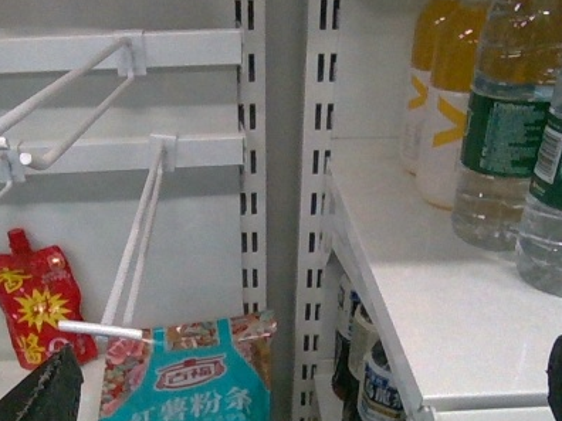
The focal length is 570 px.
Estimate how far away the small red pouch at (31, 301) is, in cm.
64.3
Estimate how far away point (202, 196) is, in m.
0.613
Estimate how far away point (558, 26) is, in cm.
35.5
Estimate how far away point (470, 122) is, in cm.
40.6
